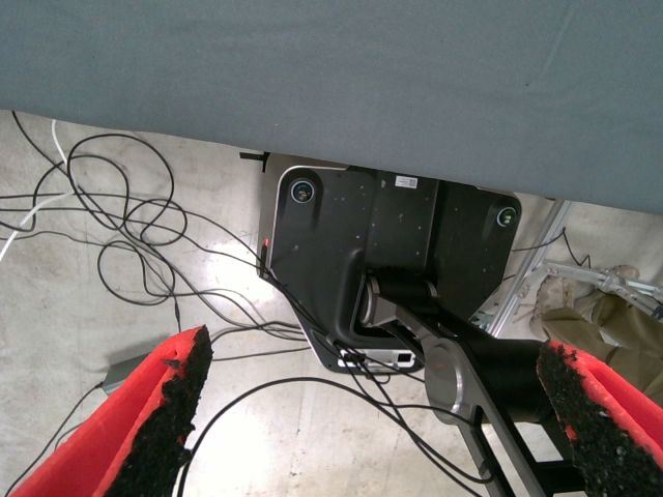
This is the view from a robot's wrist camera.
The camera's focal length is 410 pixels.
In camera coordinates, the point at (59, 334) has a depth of 133.5 centimeters.
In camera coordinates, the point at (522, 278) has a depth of 146.9 centimeters.
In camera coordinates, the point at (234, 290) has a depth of 138.1 centimeters.
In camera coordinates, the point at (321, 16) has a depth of 22.1 centimeters.
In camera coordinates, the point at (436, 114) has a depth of 25.8 centimeters.
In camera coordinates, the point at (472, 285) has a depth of 115.1 centimeters.
